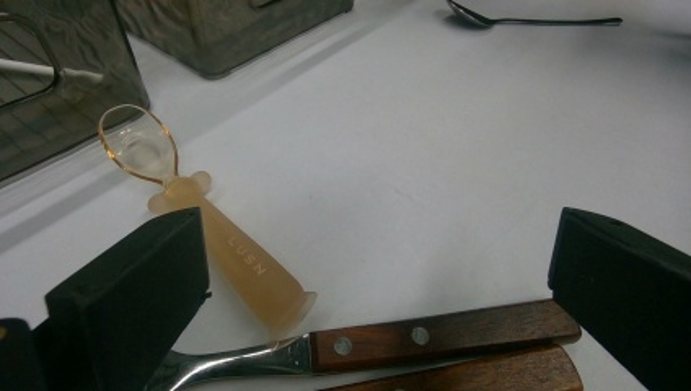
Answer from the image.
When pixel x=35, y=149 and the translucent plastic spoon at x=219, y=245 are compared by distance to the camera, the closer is the translucent plastic spoon at x=219, y=245.
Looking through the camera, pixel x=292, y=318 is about 12 cm away.
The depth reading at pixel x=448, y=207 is 17 cm.
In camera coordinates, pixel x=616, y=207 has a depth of 18 cm.
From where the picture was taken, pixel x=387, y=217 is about 16 cm away.
